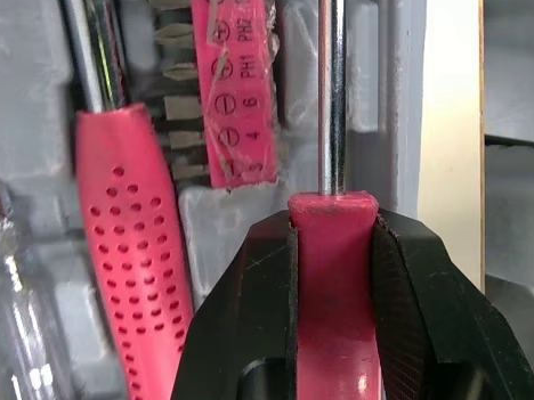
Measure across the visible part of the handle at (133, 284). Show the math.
Physical span ≈ 2.1 cm
Opposite edges: (101, 290), (188, 276)
Apparent span = √((188 − 101)² + (290 − 276)²) = 88 px
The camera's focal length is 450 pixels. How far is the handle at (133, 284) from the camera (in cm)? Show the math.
Depth = focal length × physical span ÷ apparent span = 450 × 2.1 ÷ 88 = 10.7 cm
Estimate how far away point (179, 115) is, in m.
0.106
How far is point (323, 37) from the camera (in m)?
0.094
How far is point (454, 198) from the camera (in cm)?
14.4
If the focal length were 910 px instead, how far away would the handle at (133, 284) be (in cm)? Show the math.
Depth = focal length × physical span ÷ apparent span = 910 × 2.1 ÷ 88 = 21.7 cm
